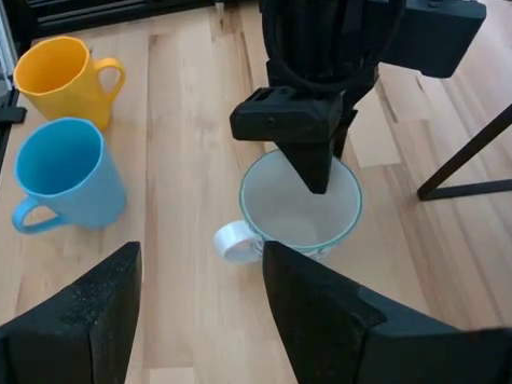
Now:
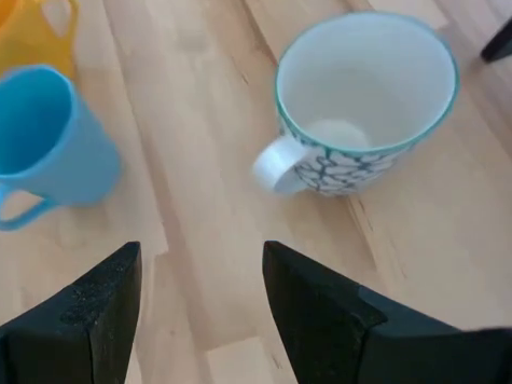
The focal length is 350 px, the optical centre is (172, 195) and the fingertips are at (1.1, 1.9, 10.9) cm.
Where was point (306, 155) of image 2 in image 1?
[253, 238]
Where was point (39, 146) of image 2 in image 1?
[67, 180]
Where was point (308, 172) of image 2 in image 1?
[256, 249]
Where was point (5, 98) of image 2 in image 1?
[53, 136]
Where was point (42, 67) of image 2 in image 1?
[87, 122]
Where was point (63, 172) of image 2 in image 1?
[80, 201]
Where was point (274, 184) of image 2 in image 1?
[224, 255]
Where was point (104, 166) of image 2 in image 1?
[111, 203]
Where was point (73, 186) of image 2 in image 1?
[84, 213]
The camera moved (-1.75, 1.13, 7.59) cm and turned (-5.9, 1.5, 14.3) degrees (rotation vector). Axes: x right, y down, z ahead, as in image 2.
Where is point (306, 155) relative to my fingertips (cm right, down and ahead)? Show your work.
In image 1: (253, 238)
Lens distortion: small
With the camera's turn undone = (253, 238) rotated by (5.9, -1.5, -14.3) degrees = (247, 182)
Shift in x = 247 - 306 = -59 px
Pixels from centre = 247 - 172 = 75 px
Depth = (focal length · move right - pixels from centre · move ahead) / shift = (350 · (-1.75) - 75 · 7.59) / (-59) = (-612.5 - 569.25) / (-59) = -1181.75 / (-59) = 20.0 cm
Right of the camera = (x - centre x) · depth / focal length = (306 - 172) · 20.0 / 350 = 7.7 cm
Down from the camera = (y - centre y) · depth / focal length = (155 - 195) · 20.0 / 350 = -2.3 cm
From the fingertips = (right, down, depth) - fingertips = (7.7, -2.3, 20.0) - (1.1, 1.9, 10.9) = (6.6, -4.2, 9.1) cm
Would closing now pinch that exact spot? no
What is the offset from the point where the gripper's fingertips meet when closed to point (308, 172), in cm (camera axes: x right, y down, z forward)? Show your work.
In image 1: (256, 249)
Lens distortion: small
With the camera's turn undone = (256, 249) rotated by (5.9, -1.5, -14.3) degrees = (252, 192)
Shift in x = 252 - 308 = -56 px
Pixels from centre = 252 - 172 = 80 px
Depth = (focal length · move right - pixels from centre · move ahead) / shift = (350 · (-1.75) - 80 · 7.59) / (-56) = (-612.5 - 607.2) / (-56) = -1219.7 / (-56) = 21.8 cm
Right of the camera = (x - centre x) · depth / focal length = (308 - 172) · 21.8 / 350 = 8.5 cm
Down from the camera = (y - centre y) · depth / focal length = (172 - 195) · 21.8 / 350 = -1.4 cm
From the fingertips = (right, down, depth) - fingertips = (8.5, -1.4, 21.8) - (1.1, 1.9, 10.9) = (7.4, -3.3, 10.9) cm
Would closing now pinch that exact spot? no
